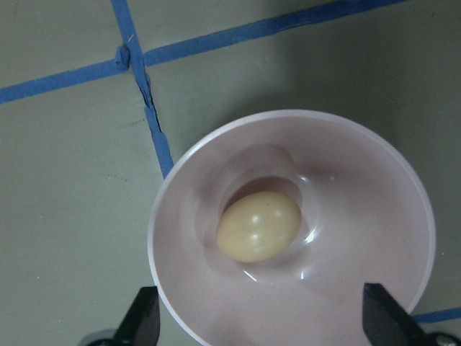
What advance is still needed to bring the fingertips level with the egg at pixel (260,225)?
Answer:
4.9 cm.
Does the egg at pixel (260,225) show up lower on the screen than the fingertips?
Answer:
No.
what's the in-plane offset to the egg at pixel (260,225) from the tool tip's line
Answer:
Right 0.4 cm / up 2.1 cm.
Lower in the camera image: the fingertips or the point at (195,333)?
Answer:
The point at (195,333).
